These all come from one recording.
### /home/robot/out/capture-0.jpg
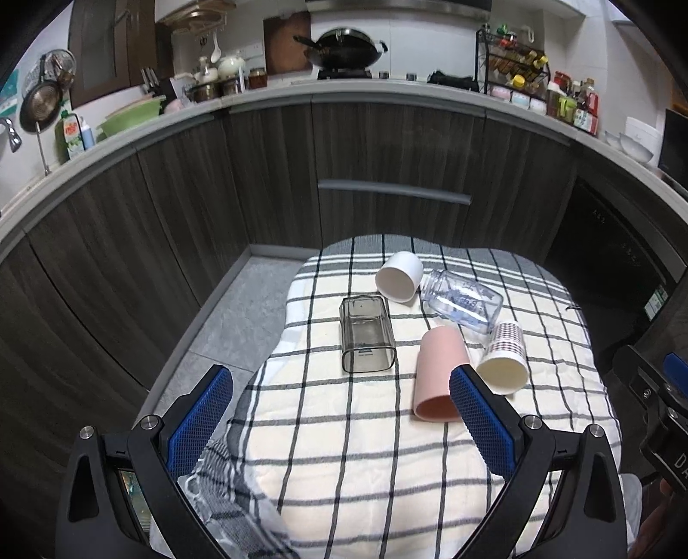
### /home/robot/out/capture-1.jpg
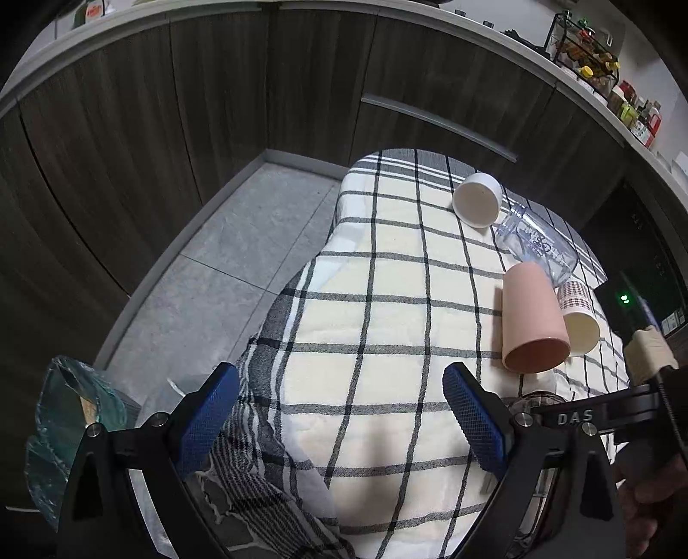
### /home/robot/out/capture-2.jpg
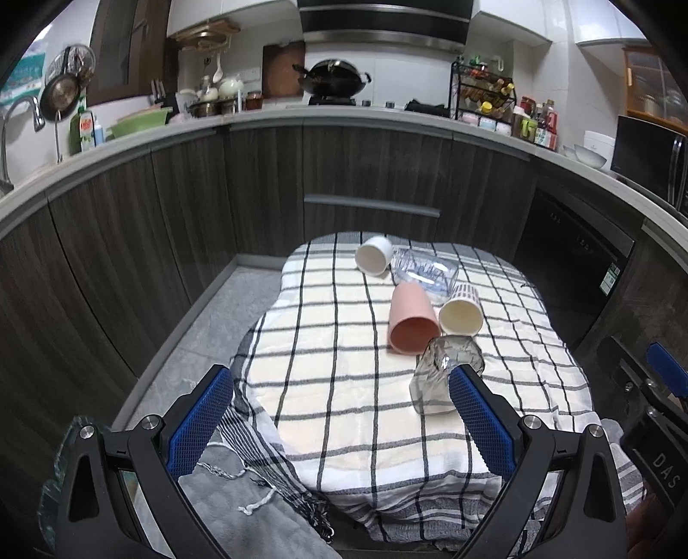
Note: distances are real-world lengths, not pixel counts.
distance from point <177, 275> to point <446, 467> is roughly 103.1 cm
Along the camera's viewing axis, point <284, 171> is 103.4 cm out.
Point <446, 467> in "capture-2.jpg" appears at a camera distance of 23.6 cm.
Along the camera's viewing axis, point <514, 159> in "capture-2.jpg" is 80.8 cm out.
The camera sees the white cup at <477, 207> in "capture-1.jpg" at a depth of 30.8 cm.
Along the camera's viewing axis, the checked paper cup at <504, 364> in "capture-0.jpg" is 27.3 cm out.
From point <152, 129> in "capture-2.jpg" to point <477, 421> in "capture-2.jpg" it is 97.4 cm.
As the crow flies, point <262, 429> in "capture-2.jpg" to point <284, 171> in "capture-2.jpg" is 103.7 cm.
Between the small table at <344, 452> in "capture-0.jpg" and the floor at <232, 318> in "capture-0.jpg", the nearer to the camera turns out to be the small table.
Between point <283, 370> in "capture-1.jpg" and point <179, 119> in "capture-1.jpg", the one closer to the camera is point <283, 370> in "capture-1.jpg".
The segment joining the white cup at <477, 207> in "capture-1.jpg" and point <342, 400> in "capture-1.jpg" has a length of 29.3 cm.
